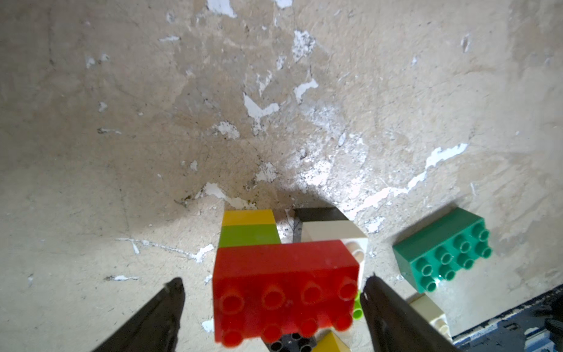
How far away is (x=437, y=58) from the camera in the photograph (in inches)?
5.31

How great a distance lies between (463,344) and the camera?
21.7 centimetres

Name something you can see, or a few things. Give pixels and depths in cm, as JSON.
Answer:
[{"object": "long red plastic brick", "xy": [286, 273], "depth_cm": 8.3}]

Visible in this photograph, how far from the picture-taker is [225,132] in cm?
12.2

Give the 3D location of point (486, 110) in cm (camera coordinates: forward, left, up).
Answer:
(15.1, -15.0, 4.5)

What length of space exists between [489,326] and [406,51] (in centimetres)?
27.3

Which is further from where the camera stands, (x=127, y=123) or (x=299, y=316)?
(x=127, y=123)

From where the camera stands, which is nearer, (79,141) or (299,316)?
(299,316)

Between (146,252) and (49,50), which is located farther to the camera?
(146,252)

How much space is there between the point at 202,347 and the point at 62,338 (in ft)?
0.298

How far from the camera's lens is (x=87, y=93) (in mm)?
105

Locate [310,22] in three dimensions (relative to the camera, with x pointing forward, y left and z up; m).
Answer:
(0.116, -0.016, 0.082)

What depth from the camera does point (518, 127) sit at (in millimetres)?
161

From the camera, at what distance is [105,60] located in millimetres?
103

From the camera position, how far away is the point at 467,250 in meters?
0.150

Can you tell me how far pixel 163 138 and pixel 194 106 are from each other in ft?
0.082

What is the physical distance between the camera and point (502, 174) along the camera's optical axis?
170 mm

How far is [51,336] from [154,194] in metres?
0.117
